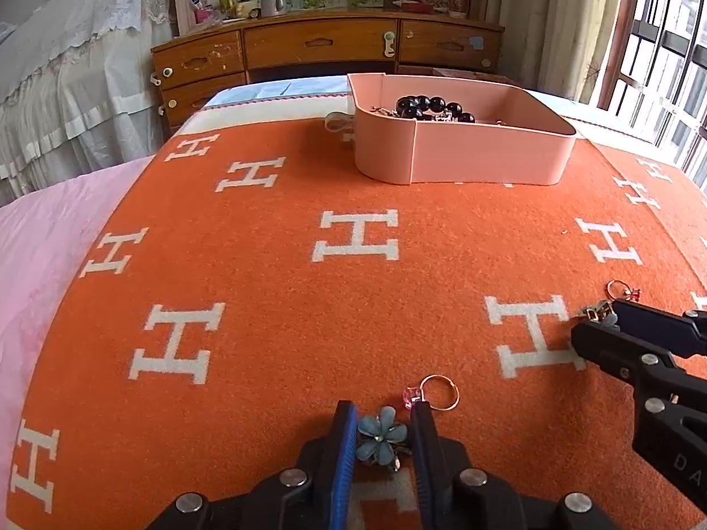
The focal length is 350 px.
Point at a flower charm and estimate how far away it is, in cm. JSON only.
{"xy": [382, 431], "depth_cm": 12.0}
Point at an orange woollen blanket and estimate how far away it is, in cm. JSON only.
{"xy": [279, 286], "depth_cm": 16.9}
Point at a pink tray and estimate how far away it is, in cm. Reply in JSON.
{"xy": [530, 149], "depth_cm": 21.4}
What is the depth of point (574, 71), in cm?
55.8
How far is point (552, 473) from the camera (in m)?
0.116
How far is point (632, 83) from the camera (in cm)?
60.1
